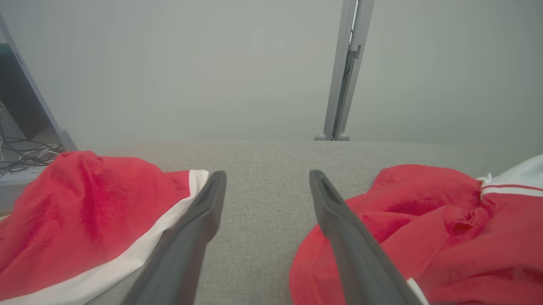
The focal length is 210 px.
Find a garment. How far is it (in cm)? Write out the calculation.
Position in the image: (96, 209)
Opposite edges: (103, 156), (103, 290)
Size in pixels = 290 - 156 = 134 px
True size ≈ 13.0 cm
Distance = focal length * true size / size in pixels = 210 * 13.0 / 134 = 20.4 cm
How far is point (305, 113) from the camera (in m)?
0.66
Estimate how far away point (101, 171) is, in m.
0.21
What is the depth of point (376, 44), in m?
0.54
